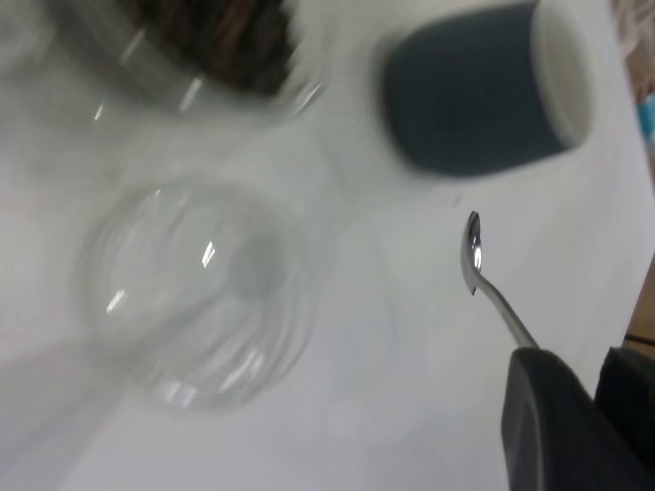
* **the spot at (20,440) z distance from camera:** 7.0 inches
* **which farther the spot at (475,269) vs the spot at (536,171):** the spot at (536,171)
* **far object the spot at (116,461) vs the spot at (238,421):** the spot at (238,421)
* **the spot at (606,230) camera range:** 25.5 inches
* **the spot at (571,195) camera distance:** 22.5 inches
